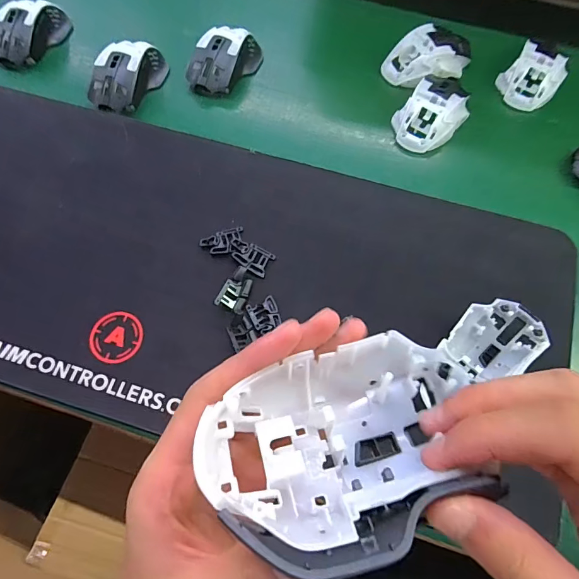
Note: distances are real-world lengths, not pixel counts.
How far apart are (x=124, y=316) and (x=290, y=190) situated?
0.212 metres

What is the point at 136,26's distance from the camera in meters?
0.971

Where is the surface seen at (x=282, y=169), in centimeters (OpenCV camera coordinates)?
(-0.7, -13.2, 44.2)

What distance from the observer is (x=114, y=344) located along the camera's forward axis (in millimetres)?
369

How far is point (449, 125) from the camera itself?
45.0cm

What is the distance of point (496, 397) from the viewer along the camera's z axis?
14.8 centimetres

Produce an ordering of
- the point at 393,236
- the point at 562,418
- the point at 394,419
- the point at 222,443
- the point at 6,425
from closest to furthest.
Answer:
the point at 562,418, the point at 222,443, the point at 394,419, the point at 393,236, the point at 6,425

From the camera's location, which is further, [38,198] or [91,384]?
[38,198]

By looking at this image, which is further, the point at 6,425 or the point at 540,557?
the point at 6,425

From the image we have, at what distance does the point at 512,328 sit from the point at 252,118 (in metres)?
0.359

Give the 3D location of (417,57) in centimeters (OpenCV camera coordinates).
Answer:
(15.5, -28.1, 48.7)

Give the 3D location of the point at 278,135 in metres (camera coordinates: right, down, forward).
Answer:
(-0.013, -0.178, 0.461)

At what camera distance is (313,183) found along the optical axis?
44.1cm

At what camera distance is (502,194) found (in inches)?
17.07

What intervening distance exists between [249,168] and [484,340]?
0.290m

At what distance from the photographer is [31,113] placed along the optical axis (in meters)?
0.455

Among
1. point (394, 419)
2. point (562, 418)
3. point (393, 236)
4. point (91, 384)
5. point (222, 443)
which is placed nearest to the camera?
point (562, 418)

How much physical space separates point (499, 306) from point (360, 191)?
18.7cm

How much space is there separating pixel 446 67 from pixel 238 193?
0.308 m

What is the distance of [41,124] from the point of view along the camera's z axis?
0.452 meters

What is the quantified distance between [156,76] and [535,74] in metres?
0.459

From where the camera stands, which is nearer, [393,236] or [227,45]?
[393,236]

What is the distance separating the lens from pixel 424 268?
0.396 metres
